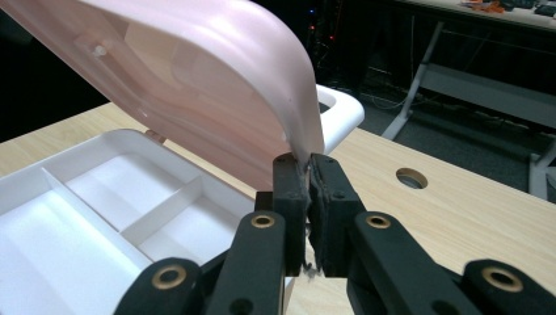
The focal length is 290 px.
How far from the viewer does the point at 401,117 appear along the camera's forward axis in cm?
179.9

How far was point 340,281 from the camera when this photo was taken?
30.6 centimetres

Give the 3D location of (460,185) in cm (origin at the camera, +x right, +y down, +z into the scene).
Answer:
(29.0, 4.5, 44.8)

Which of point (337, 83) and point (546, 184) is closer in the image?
point (546, 184)

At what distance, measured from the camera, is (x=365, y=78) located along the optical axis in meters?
2.194

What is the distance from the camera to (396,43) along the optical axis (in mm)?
1936

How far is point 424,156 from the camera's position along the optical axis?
0.500 m

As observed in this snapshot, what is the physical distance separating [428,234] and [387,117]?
1626mm

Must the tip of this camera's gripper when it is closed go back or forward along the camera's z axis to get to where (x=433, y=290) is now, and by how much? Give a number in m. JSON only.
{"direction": "back", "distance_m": 0.063}

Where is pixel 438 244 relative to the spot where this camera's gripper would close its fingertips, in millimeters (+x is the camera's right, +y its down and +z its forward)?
(193, 103, 243)

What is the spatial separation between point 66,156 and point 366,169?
15.39 inches

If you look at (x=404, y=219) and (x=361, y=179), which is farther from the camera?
(x=361, y=179)

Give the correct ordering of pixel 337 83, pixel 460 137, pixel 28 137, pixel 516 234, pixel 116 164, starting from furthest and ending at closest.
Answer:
1. pixel 337 83
2. pixel 460 137
3. pixel 28 137
4. pixel 516 234
5. pixel 116 164

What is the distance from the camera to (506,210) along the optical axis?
41.2 centimetres

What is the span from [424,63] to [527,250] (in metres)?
1.491

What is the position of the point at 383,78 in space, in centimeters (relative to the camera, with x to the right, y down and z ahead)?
(79.8, -59.5, 214.0)

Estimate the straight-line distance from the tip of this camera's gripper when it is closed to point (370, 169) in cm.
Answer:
37.5

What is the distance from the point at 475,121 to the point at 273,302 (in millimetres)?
2320

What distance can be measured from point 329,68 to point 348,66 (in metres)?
0.147

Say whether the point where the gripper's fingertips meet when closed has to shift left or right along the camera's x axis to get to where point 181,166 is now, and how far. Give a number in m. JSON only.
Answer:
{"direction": "left", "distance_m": 0.095}

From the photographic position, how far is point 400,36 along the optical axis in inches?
74.42

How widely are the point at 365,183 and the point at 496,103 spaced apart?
59.75 inches

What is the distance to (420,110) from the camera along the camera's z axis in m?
1.963

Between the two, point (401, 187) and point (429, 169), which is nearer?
point (401, 187)

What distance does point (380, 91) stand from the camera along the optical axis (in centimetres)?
214.0

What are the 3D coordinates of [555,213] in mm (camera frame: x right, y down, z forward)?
(409, 83, 417)

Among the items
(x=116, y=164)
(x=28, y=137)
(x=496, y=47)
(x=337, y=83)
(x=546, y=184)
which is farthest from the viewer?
(x=337, y=83)
